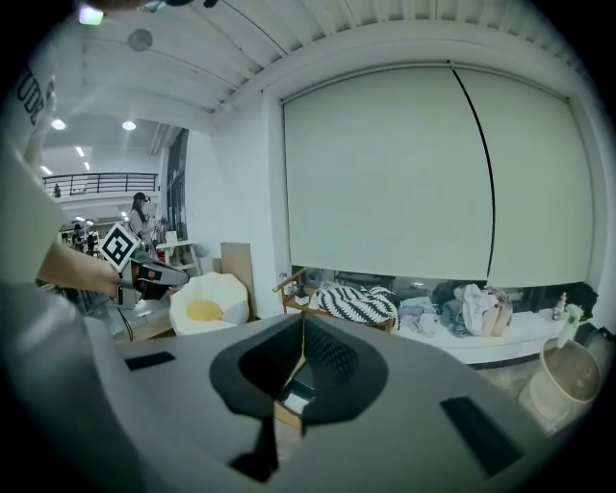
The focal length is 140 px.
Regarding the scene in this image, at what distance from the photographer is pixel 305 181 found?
1.291 m

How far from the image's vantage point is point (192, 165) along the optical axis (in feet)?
7.149

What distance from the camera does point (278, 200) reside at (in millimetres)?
1349

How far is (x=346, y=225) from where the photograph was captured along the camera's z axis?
1.161 m

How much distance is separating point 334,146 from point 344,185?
0.360 m

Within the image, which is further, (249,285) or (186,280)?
(249,285)

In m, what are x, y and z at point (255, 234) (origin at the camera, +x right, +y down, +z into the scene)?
(-0.506, -0.102, 1.425)

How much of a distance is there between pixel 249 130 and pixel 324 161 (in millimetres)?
942

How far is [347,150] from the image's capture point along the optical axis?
41.38 inches

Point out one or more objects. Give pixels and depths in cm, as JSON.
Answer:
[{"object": "green box", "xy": [296, 376], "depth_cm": 52.5}]

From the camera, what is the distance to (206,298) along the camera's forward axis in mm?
1479

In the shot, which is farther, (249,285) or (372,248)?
(249,285)

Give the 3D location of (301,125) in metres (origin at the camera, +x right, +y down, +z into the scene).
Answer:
(-0.038, -1.178, 1.208)

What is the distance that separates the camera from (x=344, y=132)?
40.71 inches

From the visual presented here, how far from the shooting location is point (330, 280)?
1942mm

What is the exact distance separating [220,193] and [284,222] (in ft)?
3.393

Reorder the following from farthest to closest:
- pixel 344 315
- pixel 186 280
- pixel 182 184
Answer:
pixel 182 184
pixel 344 315
pixel 186 280

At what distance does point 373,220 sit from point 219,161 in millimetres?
2013
